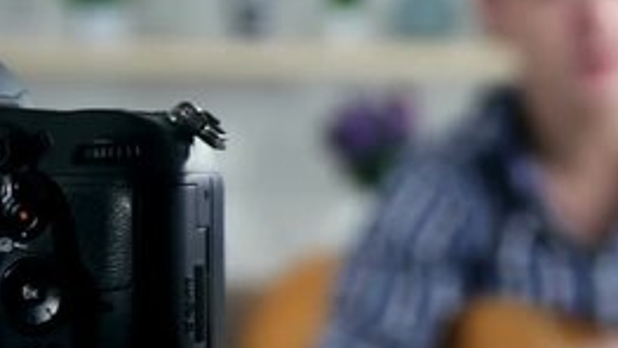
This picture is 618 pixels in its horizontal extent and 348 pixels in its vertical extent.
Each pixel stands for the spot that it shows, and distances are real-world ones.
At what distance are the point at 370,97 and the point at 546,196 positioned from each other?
0.85 m

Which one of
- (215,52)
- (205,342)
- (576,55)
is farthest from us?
(215,52)

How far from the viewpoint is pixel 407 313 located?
161 cm

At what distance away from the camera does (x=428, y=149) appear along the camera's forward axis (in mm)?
1650

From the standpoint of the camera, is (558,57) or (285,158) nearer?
(558,57)

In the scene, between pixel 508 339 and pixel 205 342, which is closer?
pixel 205 342

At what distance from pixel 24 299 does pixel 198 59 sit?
1.66 meters

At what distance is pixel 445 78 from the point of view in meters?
2.29

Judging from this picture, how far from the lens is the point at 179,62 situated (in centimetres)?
232

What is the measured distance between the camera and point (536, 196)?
62.0 inches

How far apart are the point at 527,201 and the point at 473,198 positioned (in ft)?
0.16

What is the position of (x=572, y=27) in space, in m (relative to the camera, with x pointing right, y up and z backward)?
(0.21, 0.12, -1.58)

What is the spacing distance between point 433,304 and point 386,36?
836 millimetres

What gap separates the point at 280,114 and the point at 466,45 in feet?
0.95

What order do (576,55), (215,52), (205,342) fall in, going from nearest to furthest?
(205,342) → (576,55) → (215,52)

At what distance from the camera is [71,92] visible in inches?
98.6

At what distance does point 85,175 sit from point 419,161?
0.97 meters

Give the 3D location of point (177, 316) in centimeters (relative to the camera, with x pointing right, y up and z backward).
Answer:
(-5, -5, -69)

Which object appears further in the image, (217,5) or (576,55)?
(217,5)

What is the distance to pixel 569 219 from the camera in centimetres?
158

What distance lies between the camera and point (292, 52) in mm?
2315

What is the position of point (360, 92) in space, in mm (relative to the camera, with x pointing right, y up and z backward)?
(64, 100, -2448)

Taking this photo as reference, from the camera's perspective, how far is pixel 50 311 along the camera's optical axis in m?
0.68
